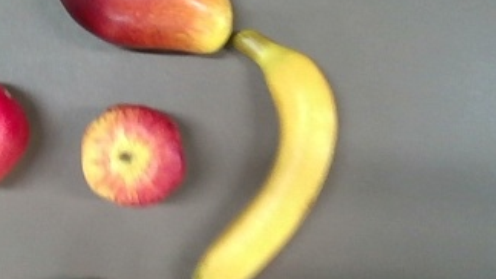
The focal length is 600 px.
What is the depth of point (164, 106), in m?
0.437
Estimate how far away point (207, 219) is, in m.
0.448
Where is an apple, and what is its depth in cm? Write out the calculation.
Position in the image: (133, 154)
Endpoints: (81, 155), (184, 155)
Size in pixels = 184 - 81 = 103 px
Real size ~ 6.6 cm
Depth = focal length * real size / size in pixels = 600 * 6.6 / 103 = 38.4 cm
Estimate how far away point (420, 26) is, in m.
0.415
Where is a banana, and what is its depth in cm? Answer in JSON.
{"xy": [290, 167], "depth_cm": 40.2}
